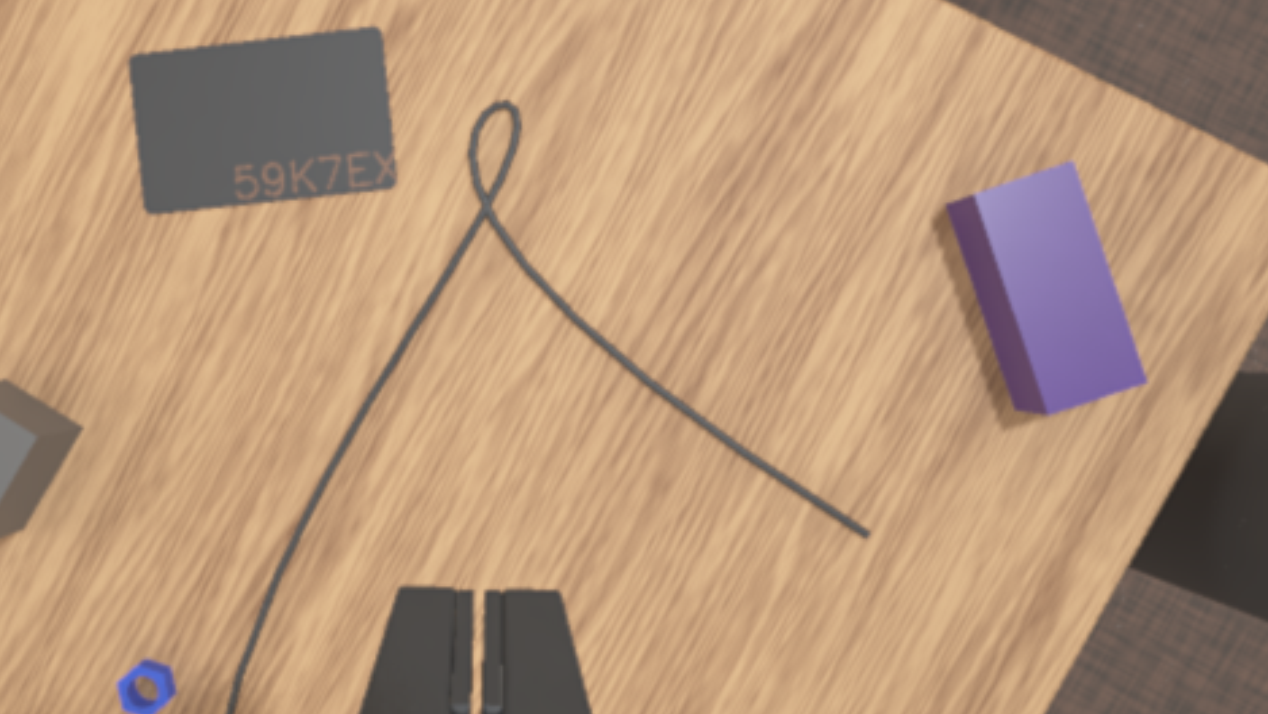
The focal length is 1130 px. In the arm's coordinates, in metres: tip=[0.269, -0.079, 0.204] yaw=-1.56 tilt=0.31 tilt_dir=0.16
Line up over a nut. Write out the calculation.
Nut: at (136, 699)
Where the gripper would land: (517, 455)
Error right in the picture ~ -0.126 m
Error up in the picture ~ -0.086 m
Picture right, in the arm's axes = (cos(yaw), sin(yaw)) = (cos(-1.56), sin(-1.56)) = (0.011, -1.000)
Picture up, in the arm's axes = (-sin(yaw), cos(yaw)) = (1.000, 0.011)
Move = error right * picture right + error up * picture up = -0.126 * (0.011, -1.000) + (-0.086) * (1.000, 0.011) = (-0.087, 0.125) m
New position = tip + move = (0.269, -0.079) + (-0.087, 0.125) = (0.182, 0.046) m
Length of the move = sqrt((-0.087)**2 + 0.125**2) = 0.152 m
Lined up before the move (within 0.02 m)? 0.152 >= 0.02, so no
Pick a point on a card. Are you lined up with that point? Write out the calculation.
Card: at (263, 120)
Where the gripper would land: (517, 455)
Error right in the picture ~ -0.087 m
Error up in the picture ~ 0.109 m
Picture right, in the arm's axes = (cos(yaw), sin(yaw)) = (cos(-1.56), sin(-1.56)) = (0.011, -1.000)
Picture up, in the arm's axes = (-sin(yaw), cos(yaw)) = (1.000, 0.011)
Move = error right * picture right + error up * picture up = -0.087 * (0.011, -1.000) + 0.109 * (1.000, 0.011) = (0.108, 0.088) m
New position = tip + move = (0.269, -0.079) + (0.108, 0.088) = (0.377, 0.009) m
Length of the move = sqrt(0.108**2 + 0.088**2) = 0.139 m
Lined up (within 0.02 m)? 0.139 >= 0.02, so no
